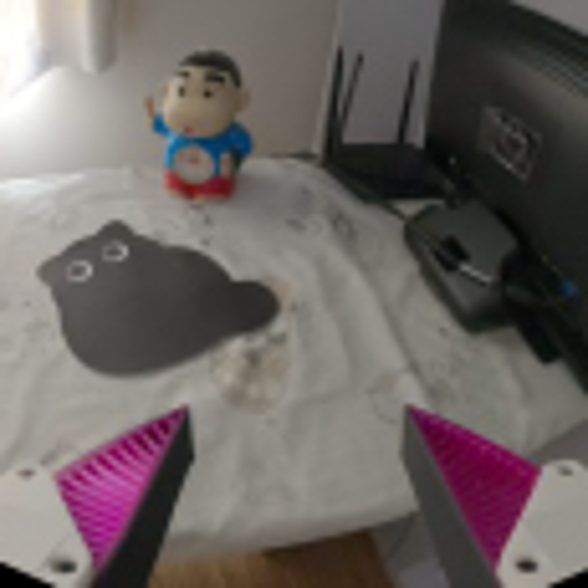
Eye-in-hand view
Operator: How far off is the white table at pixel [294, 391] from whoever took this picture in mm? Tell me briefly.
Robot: The white table at pixel [294, 391] appears at a camera distance of 468 mm.
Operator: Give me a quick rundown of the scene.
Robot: A table with a wrinkled white cover holds a dark grey animal-shaped mat, a cartoon boy figure in blue and red, and a black router with upright antennas. The back of a black monitor is on the right, and two gripper fingers with magenta ribbed inner faces reach in from the bottom.
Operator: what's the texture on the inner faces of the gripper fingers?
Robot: They have a ribbed texture with parallel ridges.
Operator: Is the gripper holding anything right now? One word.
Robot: No
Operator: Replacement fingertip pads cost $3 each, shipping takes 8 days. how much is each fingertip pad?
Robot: $3 each
